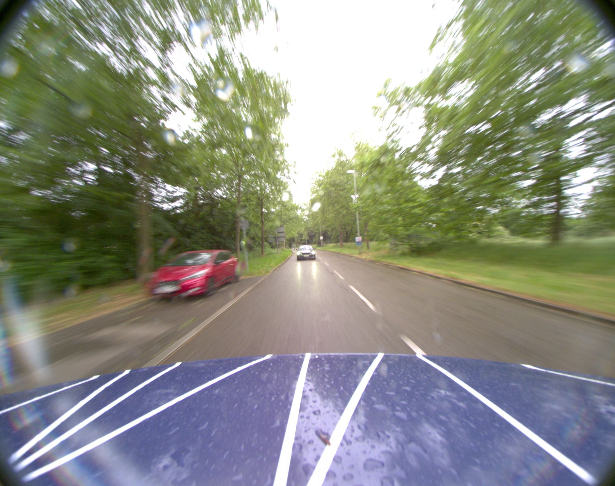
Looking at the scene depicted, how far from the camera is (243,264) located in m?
16.1

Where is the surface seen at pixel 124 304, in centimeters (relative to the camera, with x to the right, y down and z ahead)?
(-584, 186, 685)

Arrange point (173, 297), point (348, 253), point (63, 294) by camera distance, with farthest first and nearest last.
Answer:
point (348, 253), point (63, 294), point (173, 297)

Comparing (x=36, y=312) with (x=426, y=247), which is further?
(x=426, y=247)

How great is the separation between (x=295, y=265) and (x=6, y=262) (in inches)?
538

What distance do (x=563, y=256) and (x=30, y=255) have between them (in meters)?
18.9

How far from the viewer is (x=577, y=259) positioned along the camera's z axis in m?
7.03

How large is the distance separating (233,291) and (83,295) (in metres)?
6.24

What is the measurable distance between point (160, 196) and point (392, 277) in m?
18.4

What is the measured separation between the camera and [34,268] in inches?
294

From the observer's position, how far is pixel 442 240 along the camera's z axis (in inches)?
572

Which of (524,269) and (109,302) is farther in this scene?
(524,269)

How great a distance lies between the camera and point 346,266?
13.9 metres

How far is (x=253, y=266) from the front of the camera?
14212 millimetres

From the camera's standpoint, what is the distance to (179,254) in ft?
64.3

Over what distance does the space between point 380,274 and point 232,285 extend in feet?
21.8

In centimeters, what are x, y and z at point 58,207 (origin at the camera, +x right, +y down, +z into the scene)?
(-1276, -192, 1103)

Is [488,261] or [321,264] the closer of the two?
[488,261]

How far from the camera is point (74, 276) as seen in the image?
8617 mm

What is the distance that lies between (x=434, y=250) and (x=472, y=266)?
546cm

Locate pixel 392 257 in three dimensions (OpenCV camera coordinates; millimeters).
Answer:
(5646, 830, 14513)

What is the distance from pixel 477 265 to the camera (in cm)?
898

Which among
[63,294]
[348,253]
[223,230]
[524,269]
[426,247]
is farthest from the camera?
[223,230]
